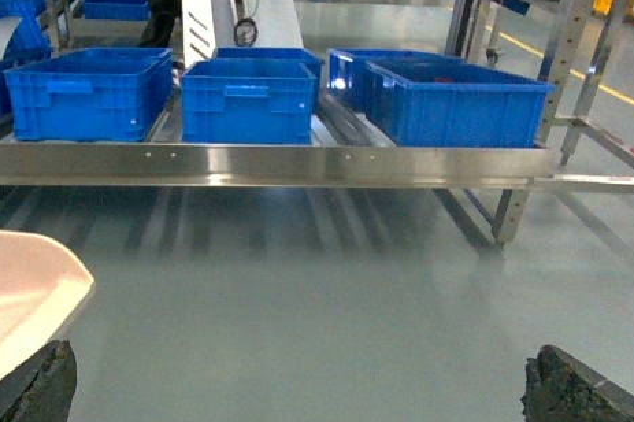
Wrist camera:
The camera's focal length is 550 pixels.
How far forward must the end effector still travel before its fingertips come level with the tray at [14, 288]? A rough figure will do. Estimated 0.17 metres.
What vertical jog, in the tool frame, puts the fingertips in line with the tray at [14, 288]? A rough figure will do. You'd move 0.10 metres down.
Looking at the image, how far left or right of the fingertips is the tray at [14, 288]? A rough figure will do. It comes to 0.14 metres left.
